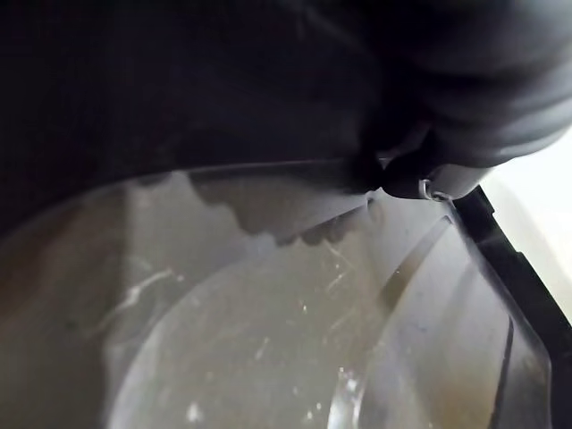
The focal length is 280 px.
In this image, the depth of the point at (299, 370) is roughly 9 cm.
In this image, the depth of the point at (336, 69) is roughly 8 cm.
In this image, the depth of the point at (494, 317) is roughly 16 cm.
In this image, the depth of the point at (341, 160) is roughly 11 cm.
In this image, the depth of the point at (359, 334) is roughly 11 cm.
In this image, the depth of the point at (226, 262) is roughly 8 cm.
